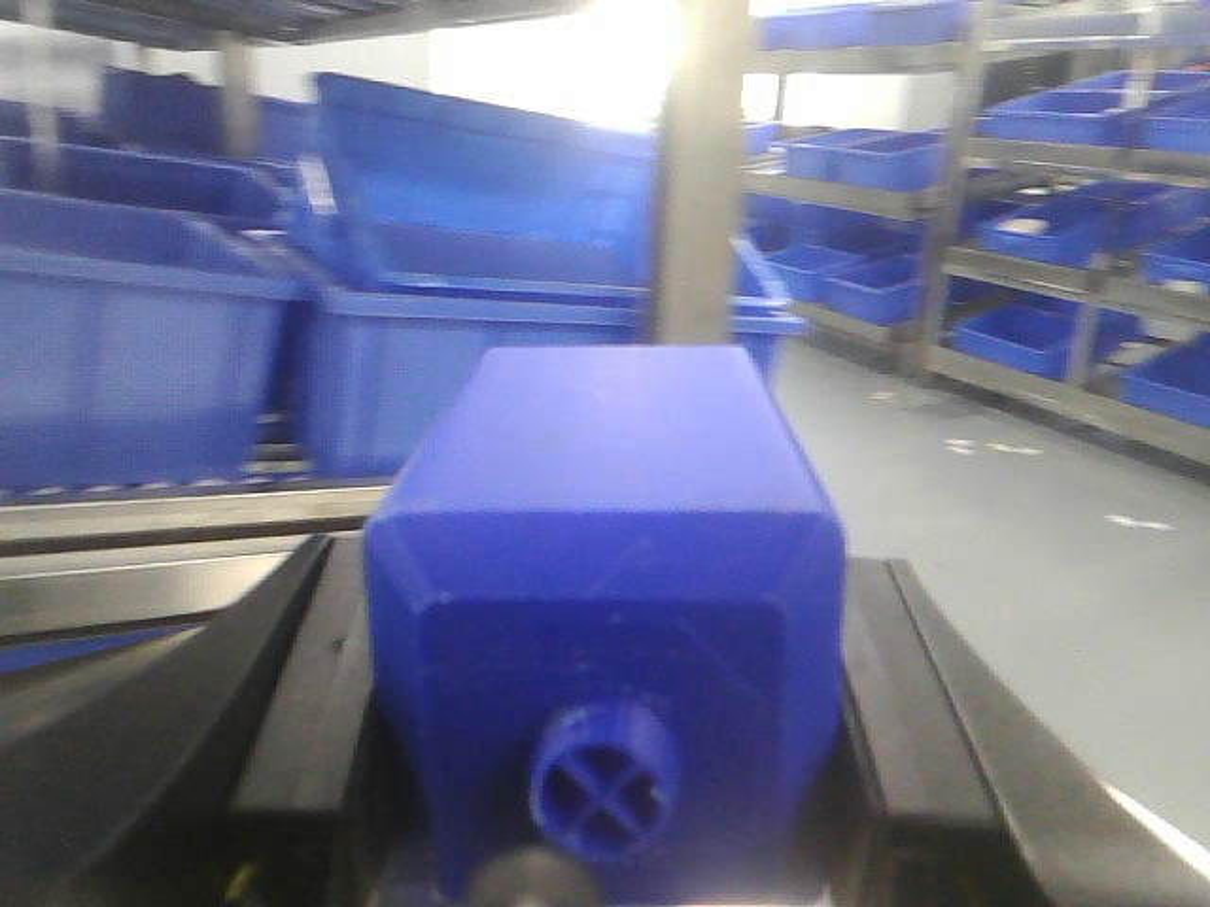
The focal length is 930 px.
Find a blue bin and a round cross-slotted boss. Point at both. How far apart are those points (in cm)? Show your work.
Blue bin: at (140, 322), depth ≈ 64.9 cm
Round cross-slotted boss: at (607, 766), depth ≈ 7.6 cm
Difference across the image ≈ 32.1 cm
Depth difference = 64.9 − 7.6 = 57.3 cm
Total distance = √(difference across the image² + depth difference²) = √(32.1² + 57.3²) = 65.7 cm
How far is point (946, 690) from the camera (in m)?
0.083
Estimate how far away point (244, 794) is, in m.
0.073
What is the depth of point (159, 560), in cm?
66.7
